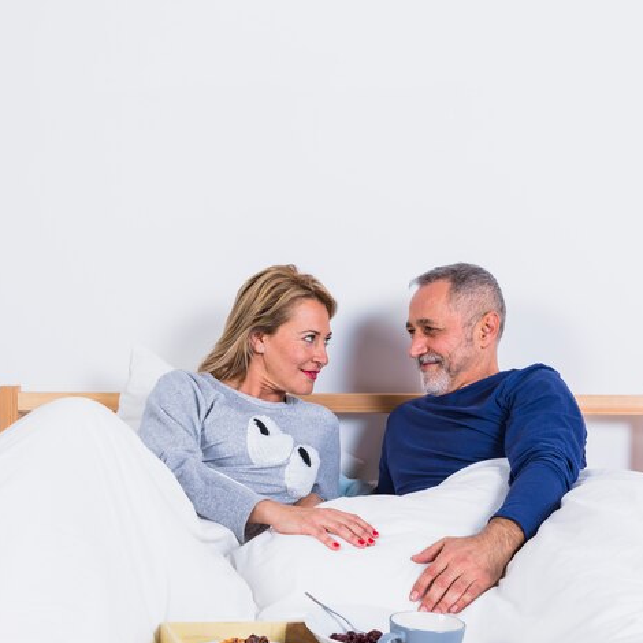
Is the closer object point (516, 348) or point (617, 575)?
point (617, 575)

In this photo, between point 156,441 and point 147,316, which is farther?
point 147,316

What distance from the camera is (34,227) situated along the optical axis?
2026 mm

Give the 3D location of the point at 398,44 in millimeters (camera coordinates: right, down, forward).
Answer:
(163, -586, 2105)

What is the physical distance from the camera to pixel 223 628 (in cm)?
112

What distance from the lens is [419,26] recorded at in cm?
211

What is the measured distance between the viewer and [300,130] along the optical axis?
208 centimetres

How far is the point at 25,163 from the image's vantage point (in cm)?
203

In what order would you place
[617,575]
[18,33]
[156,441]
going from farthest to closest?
[18,33] → [156,441] → [617,575]

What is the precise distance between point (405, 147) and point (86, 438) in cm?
115

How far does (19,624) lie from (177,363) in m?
1.15

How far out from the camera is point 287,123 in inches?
81.9

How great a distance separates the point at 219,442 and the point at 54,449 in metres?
0.68

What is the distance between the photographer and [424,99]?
2107 millimetres

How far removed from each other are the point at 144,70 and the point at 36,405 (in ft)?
2.37

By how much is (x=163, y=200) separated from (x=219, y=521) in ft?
2.46

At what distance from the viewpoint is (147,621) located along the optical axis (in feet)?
3.65

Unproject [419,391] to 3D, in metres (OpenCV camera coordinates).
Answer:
(0.21, 0.15, 2.10)

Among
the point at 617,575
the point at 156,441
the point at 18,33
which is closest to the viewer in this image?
the point at 617,575

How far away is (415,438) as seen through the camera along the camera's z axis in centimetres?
184

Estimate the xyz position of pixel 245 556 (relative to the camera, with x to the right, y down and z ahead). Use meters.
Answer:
(-0.11, 0.33, 1.40)

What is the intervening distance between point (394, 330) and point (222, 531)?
75 centimetres

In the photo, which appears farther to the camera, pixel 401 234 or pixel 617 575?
pixel 401 234
